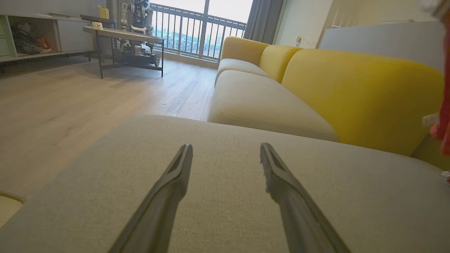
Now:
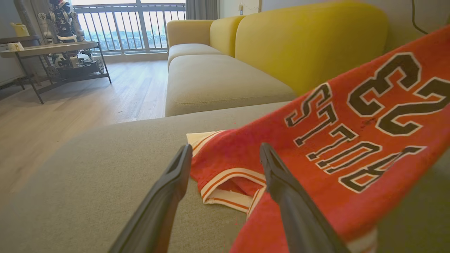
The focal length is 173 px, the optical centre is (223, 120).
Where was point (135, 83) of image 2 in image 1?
[182, 82]
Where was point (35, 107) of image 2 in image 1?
[95, 79]
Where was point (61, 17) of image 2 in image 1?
[139, 10]
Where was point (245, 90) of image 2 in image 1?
[289, 119]
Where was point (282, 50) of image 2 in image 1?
[334, 91]
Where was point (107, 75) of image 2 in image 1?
[161, 69]
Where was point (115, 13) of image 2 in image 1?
[183, 18]
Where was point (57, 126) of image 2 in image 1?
[109, 101]
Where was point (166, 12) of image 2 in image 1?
[226, 27]
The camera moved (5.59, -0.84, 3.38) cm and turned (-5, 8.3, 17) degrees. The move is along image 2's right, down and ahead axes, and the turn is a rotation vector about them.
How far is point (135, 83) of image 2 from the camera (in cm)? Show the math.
Match in image 1: (182, 82)
Lens distortion: small
Without the rotation = (182, 82) rotated by (5, -8.3, -17) degrees = (141, 82)
Parallax in x = 141 - 135 = 6 px, too small to triangulate
Depth by eye ~ 185.2 cm
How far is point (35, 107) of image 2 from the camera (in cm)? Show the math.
Match in image 1: (95, 79)
Lens distortion: too large to triangulate
Depth by eye ~ 133.4 cm
